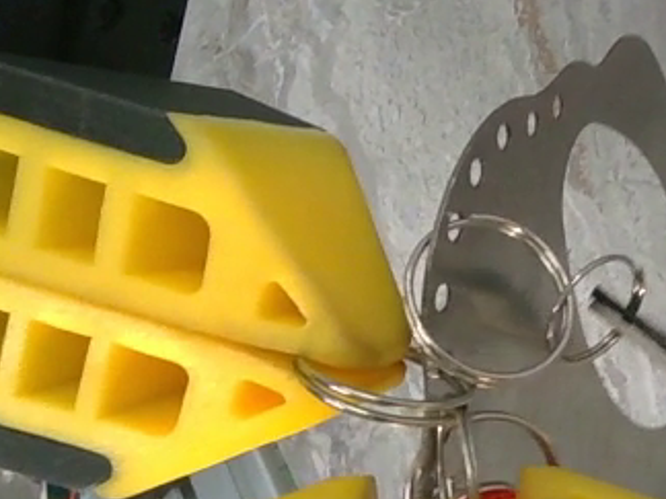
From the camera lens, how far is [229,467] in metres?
0.36

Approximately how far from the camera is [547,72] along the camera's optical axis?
302 mm

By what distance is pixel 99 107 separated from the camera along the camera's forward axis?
0.324 feet

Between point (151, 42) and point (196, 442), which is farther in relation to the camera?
point (151, 42)

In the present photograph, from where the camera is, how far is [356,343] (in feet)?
0.32

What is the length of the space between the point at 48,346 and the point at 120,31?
0.220 ft

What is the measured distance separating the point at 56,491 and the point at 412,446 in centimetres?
19.3

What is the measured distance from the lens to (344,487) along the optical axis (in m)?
0.09

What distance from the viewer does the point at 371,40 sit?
1.219ft

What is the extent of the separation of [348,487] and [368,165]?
0.896 ft

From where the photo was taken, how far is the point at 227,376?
0.10 meters

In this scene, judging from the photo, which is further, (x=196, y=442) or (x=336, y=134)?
(x=336, y=134)

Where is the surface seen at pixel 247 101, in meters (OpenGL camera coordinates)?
(-0.013, 0.022, -0.123)

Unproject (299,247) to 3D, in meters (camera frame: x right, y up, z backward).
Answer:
(-0.004, 0.000, -0.098)

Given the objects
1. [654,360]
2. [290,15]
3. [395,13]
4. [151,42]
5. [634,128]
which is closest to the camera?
[151,42]

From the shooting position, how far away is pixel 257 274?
0.320 feet

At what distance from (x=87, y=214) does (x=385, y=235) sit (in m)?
0.23

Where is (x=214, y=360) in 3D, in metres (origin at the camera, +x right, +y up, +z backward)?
(-0.014, -0.013, -0.102)

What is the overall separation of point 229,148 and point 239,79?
1.130ft

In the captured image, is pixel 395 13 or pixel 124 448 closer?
pixel 124 448

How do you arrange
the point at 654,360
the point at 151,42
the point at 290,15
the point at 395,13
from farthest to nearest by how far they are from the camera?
the point at 290,15 → the point at 395,13 → the point at 654,360 → the point at 151,42

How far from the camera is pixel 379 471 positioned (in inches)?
12.15

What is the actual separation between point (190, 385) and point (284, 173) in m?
0.03
